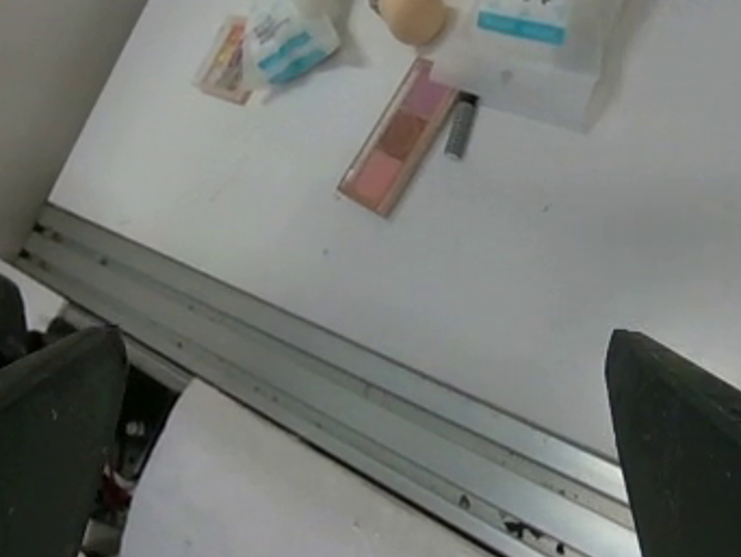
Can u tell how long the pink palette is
9.1 centimeters
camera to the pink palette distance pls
54.9 centimeters
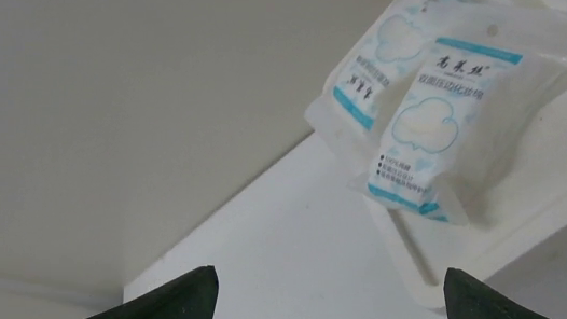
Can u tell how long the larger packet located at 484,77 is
15.8 centimeters
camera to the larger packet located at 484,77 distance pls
26.9 centimeters
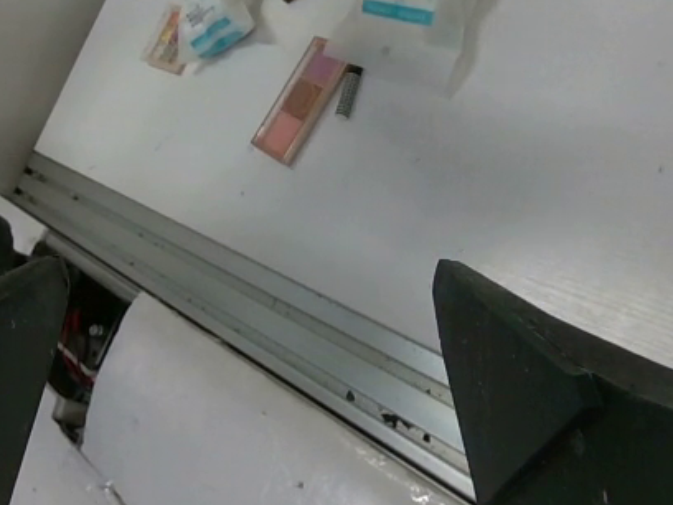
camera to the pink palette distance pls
52.5 centimeters
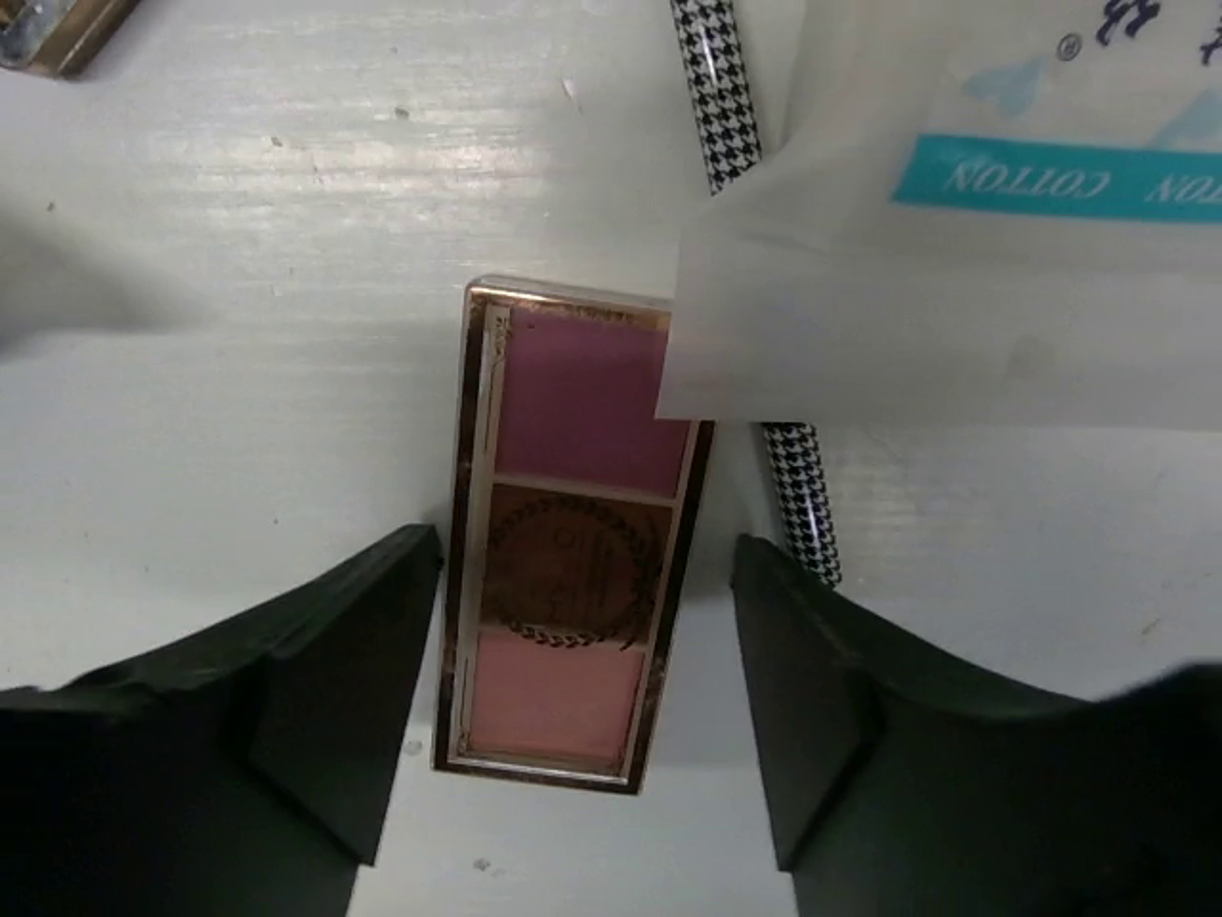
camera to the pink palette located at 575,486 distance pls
14.0 centimeters
